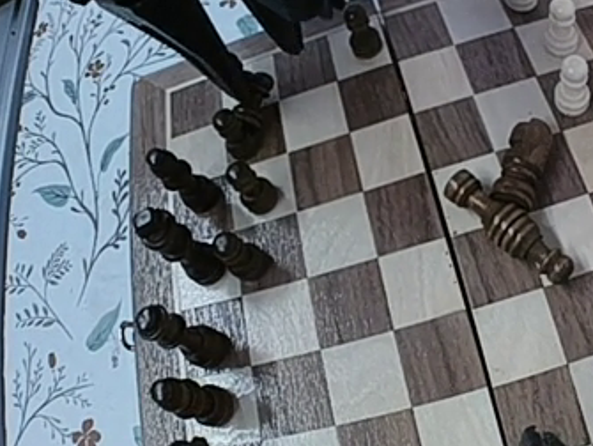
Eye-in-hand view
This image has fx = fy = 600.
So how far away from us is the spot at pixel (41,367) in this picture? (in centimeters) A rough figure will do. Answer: 30
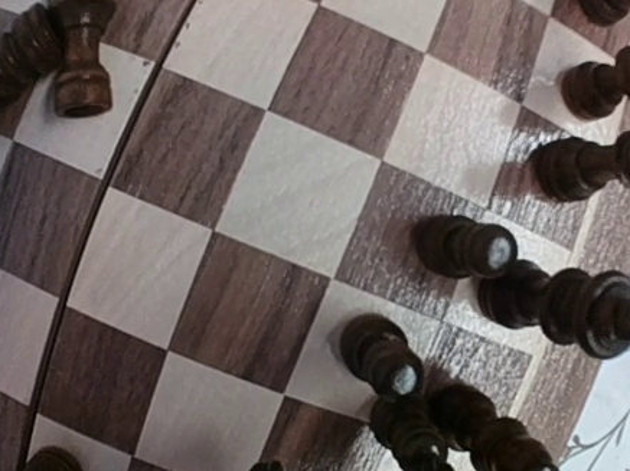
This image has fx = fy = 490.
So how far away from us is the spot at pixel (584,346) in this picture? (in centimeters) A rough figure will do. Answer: 8
